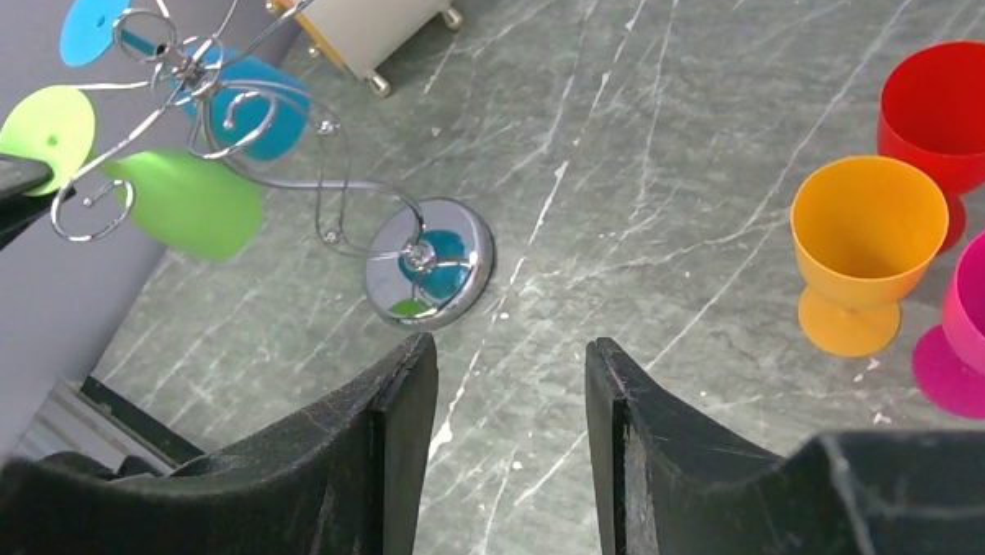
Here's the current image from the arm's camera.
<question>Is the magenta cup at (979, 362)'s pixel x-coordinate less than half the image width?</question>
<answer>no</answer>
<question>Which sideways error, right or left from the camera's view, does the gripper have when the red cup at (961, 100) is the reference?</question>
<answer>left</answer>
